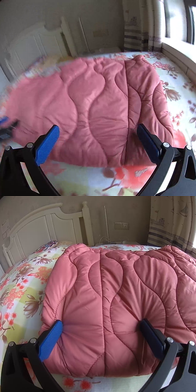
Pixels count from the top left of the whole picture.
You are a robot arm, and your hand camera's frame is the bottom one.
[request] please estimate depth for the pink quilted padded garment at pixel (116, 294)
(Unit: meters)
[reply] Its depth is about 0.118 m.
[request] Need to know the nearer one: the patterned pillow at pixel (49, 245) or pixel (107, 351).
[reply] pixel (107, 351)
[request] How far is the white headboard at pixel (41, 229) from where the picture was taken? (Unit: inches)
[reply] Its depth is about 29.3 in.
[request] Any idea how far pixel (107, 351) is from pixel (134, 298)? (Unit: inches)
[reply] About 2.8 in.
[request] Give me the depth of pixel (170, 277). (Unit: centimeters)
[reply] 10.9 cm.
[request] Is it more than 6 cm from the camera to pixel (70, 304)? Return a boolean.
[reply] true
